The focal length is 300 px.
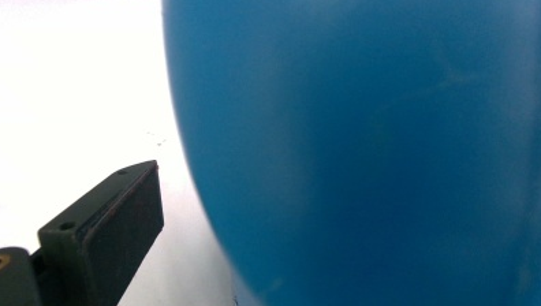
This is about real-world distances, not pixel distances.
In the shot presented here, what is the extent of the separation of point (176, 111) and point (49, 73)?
122 millimetres

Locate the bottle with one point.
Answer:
[361, 149]

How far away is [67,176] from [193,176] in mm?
84

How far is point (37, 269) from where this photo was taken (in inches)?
2.30

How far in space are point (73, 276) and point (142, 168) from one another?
0.036m

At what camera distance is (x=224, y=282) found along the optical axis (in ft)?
0.532

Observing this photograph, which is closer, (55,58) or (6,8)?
(55,58)

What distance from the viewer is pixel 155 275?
0.531 ft

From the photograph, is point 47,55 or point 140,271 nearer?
point 140,271

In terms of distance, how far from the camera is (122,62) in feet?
0.872

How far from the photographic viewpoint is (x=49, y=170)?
19.7 cm

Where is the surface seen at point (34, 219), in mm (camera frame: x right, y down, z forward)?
(-144, 41, 177)

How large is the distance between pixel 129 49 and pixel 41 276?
266mm

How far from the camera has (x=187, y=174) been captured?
7.92 inches

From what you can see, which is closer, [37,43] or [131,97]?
[131,97]

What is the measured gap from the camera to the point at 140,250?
3.31 inches

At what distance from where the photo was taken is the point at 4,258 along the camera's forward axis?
57 millimetres

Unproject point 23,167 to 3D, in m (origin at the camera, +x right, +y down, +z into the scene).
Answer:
(-0.168, 0.010, 0.198)
